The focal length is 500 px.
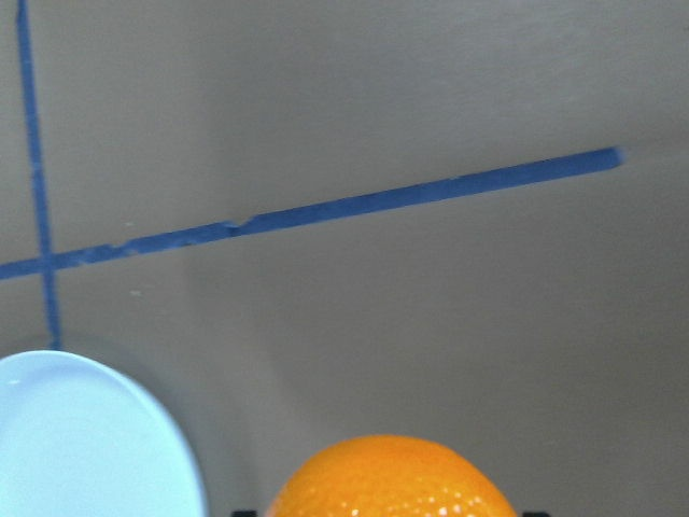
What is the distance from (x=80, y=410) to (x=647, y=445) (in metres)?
0.298

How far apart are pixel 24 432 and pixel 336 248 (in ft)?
0.736

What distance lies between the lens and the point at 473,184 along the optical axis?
0.802ft

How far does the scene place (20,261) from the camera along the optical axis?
312 mm

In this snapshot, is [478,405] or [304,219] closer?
[478,405]

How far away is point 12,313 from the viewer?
31.2cm

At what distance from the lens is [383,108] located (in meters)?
0.258

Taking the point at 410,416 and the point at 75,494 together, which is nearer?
the point at 410,416

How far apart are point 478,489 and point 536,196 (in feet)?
0.474

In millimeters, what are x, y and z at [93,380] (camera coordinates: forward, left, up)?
(285, 145, -71)

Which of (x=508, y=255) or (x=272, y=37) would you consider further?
(x=272, y=37)

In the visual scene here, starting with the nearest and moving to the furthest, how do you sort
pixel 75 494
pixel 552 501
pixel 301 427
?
pixel 552 501 → pixel 301 427 → pixel 75 494

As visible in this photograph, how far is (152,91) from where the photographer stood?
0.964 ft

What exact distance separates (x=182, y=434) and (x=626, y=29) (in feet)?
0.996

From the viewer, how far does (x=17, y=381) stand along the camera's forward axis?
0.971 ft

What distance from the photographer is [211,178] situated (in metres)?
0.281

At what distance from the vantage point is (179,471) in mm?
271

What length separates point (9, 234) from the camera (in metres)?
0.315

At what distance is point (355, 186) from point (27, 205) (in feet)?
0.698

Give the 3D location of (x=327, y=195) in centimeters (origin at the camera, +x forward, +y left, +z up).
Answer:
(26.3, 1.0, 3.2)

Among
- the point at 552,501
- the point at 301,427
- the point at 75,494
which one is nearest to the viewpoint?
the point at 552,501

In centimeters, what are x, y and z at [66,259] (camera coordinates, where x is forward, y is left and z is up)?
(30.3, 17.1, -0.1)

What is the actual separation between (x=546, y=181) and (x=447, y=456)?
14.4cm
